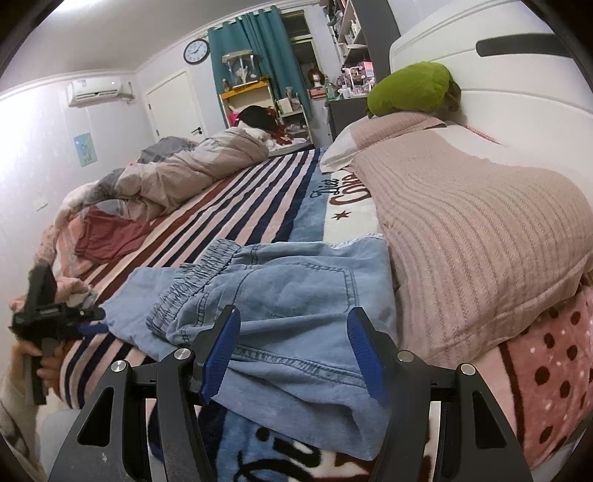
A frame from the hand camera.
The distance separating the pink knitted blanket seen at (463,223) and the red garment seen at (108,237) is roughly 92.4 cm.
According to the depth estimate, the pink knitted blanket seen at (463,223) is 17.9 cm from the camera.
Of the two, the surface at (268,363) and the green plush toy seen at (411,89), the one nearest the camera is the surface at (268,363).
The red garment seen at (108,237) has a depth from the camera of 61.0 cm.
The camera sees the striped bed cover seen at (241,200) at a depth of 73.5 cm.
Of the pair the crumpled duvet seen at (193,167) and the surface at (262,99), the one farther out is the surface at (262,99).
